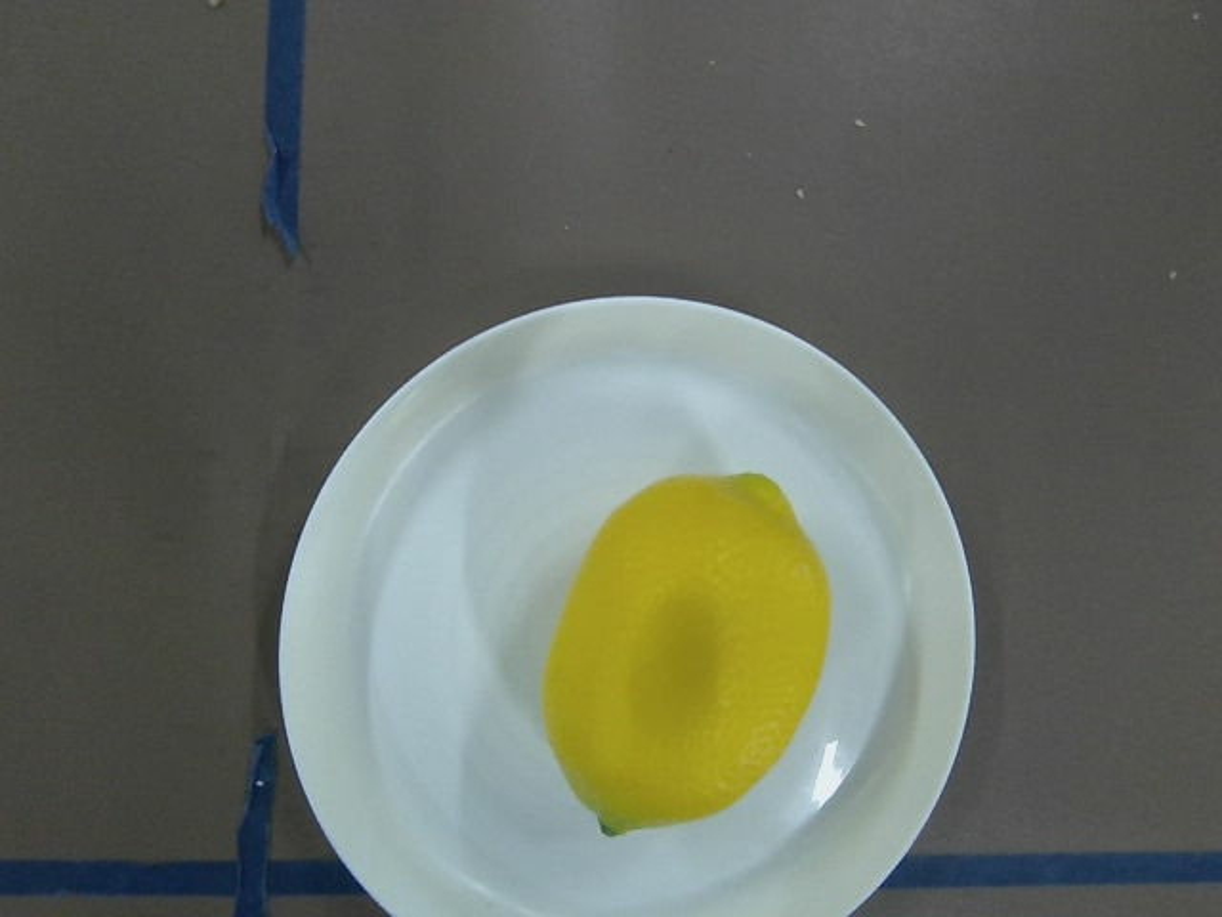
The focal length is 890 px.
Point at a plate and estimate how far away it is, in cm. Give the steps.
Position in the image: (455, 516)
Edge pixels: (285, 607), (970, 607)
Apparent size = 970 - 285 = 685 px
Physical size ≈ 18.4 cm
Distance = focal length × physical size / apparent size = 890 × 18.4 / 685 = 23.9 cm
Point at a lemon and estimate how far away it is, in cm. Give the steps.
Position in the image: (690, 648)
Edge pixels: (687, 476), (687, 818)
Apparent size = 818 - 476 = 342 px
Physical size ≈ 7.8 cm
Distance = focal length × physical size / apparent size = 890 × 7.8 / 342 = 20.3 cm
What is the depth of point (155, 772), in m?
0.242
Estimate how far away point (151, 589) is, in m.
0.241
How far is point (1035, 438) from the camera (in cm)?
26.6
